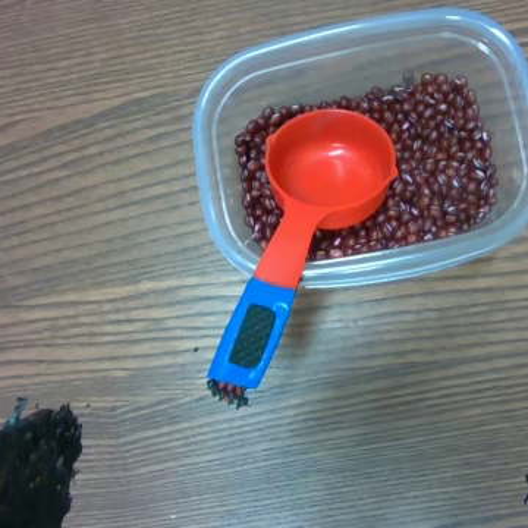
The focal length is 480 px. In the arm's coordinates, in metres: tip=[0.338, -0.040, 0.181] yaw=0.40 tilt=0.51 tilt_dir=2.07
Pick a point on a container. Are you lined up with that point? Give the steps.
Container: pixel (327, 63)
Where the gripper would land: (332, 345)
Offset right in the image: about -0.002 m
Offset up in the image: about 0.143 m
Image right, in the arm's axes = (cos(yaw), sin(yaw)) = (cos(0.40), sin(0.40)) = (0.921, 0.389)
Image up, in the arm's axes = (-sin(yaw), cos(yaw)) = (-0.389, 0.921)
Move = offset right * image right + offset up * image up = -0.002 * (0.921, 0.389) + 0.143 * (-0.389, 0.921) = (-0.057, 0.131) m
New position = tip + move = (0.338, -0.040) + (-0.057, 0.131) = (0.281, 0.091) m
Length of the move = sqrt((-0.057)^2 + 0.131^2) = 0.143 m
Lined up (within 0.02 m)? 0.143 >= 0.02, so no
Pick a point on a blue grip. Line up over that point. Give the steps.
Blue grip: pixel (247, 349)
Where the gripper would land: (332, 345)
Offset right in the image: about -0.033 m
Offset up in the image: about 0.006 m
Image right, in the arm's axes = (cos(yaw), sin(yaw)) = (cos(0.40), sin(0.40)) = (0.921, 0.389)
Image up, in the arm's axes = (-sin(yaw), cos(yaw)) = (-0.389, 0.921)
Move = offset right * image right + offset up * image up = -0.033 * (0.921, 0.389) + 0.006 * (-0.389, 0.921) = (-0.033, -0.007) m
New position = tip + move = (0.338, -0.040) + (-0.033, -0.007) = (0.305, -0.047) m
Length of the move = sqrt((-0.033)^2 + (-0.007)^2) = 0.034 m
Lined up before the move (within 0.02 m)? 0.034 >= 0.02, so no
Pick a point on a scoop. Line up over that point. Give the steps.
Scoop: pixel (332, 169)
Where the gripper would land: (332, 345)
Offset right in the image: about 0.000 m
Offset up in the image: about 0.098 m
Image right, in the arm's axes = (cos(yaw), sin(yaw)) = (cos(0.40), sin(0.40)) = (0.921, 0.389)
Image up, in the arm's axes = (-sin(yaw), cos(yaw)) = (-0.389, 0.921)
Move = offset right * image right + offset up * image up = 0.000 * (0.921, 0.389) + 0.098 * (-0.389, 0.921) = (-0.038, 0.090) m
New position = tip + move = (0.338, -0.040) + (-0.038, 0.090) = (0.300, 0.050) m
Length of the move = sqrt((-0.038)^2 + 0.090^2) = 0.098 m
Lined up before the move (within 0.02 m)? 0.098 >= 0.02, so no
